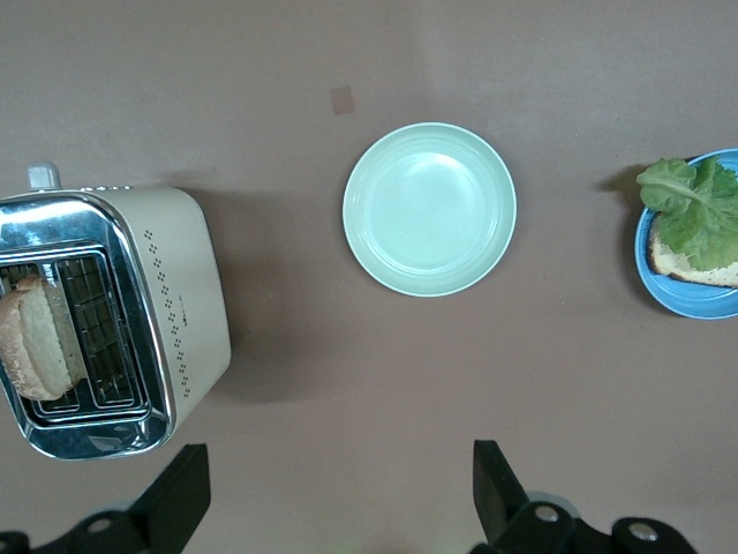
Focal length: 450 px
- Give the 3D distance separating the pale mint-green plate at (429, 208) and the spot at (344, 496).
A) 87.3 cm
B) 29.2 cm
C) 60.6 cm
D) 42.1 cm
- D
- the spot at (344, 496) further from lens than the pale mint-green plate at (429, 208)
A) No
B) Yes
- B
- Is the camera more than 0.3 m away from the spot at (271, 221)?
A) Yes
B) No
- A
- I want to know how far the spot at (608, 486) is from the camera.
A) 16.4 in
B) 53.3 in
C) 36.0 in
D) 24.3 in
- D
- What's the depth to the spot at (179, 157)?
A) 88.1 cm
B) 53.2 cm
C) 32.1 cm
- B
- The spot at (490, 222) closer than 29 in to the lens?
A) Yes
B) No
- A
